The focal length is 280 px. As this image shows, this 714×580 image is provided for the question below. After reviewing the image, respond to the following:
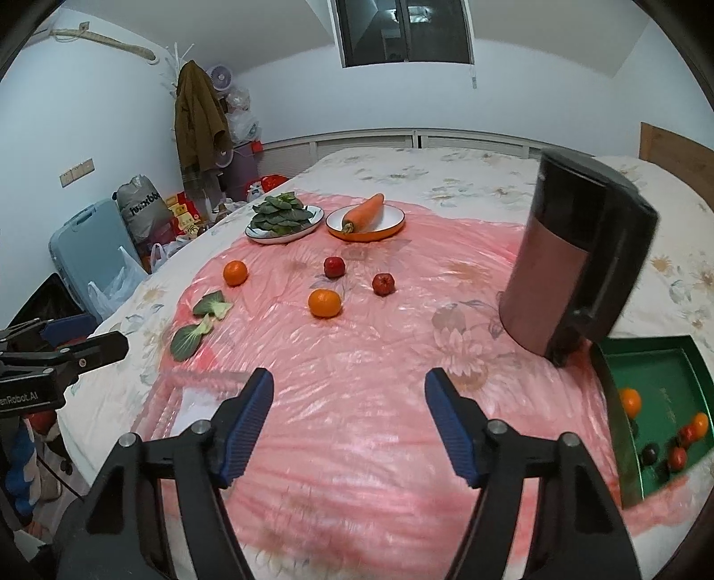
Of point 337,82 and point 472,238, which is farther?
point 337,82

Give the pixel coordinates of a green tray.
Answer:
(656, 370)

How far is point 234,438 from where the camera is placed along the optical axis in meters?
0.069

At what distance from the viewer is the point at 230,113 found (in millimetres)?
1689

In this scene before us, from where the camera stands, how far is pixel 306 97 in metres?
1.679

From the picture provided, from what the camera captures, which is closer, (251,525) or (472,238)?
(251,525)

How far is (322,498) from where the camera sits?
17.9 cm

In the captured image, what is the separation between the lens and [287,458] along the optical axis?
0.214m

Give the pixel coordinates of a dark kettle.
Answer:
[580, 263]

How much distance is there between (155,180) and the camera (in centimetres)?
140.2

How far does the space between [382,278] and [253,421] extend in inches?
12.71

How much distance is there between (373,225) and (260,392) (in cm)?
51.2

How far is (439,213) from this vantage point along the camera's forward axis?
0.600m

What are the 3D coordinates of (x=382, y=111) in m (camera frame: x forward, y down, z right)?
(1.637, -1.348, 0.237)

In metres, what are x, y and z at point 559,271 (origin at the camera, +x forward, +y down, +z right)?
(0.231, -0.030, 0.226)

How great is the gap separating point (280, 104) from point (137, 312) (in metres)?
2.071

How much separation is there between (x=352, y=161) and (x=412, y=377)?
109.2 centimetres

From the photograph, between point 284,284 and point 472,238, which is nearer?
point 284,284

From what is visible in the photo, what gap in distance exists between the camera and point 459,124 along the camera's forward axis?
5.008 feet
